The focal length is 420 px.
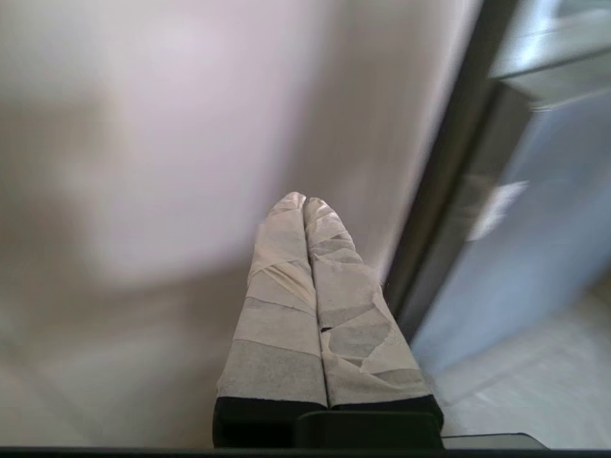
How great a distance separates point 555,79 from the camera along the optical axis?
0.464 metres

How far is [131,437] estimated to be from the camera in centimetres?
75.6

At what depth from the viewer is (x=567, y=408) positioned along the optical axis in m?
1.075

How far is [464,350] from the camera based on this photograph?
3.420 ft

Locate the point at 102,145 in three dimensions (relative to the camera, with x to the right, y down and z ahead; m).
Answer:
(-0.159, -0.065, 0.315)

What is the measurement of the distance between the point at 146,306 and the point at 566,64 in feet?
1.802

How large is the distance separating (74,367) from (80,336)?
0.234 ft

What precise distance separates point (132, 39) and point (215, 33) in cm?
5.9

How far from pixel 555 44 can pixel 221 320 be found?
0.518 meters

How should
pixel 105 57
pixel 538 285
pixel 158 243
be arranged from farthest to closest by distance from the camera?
pixel 538 285 > pixel 158 243 > pixel 105 57

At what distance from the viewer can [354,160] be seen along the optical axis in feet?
1.567

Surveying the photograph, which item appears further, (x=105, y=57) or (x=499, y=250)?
(x=499, y=250)

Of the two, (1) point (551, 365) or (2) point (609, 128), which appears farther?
(1) point (551, 365)

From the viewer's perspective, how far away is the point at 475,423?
1025mm

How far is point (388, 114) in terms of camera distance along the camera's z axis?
1.481 ft

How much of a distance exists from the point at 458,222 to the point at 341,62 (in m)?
0.306

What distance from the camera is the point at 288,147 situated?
16.29 inches

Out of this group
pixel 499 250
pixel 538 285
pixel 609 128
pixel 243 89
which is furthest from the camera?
pixel 538 285

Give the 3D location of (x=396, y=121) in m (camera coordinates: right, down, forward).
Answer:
(0.098, -0.117, 0.467)

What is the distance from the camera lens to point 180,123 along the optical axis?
0.336 metres

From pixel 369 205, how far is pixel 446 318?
1.066 ft

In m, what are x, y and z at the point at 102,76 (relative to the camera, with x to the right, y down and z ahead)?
(-0.142, -0.107, 0.280)
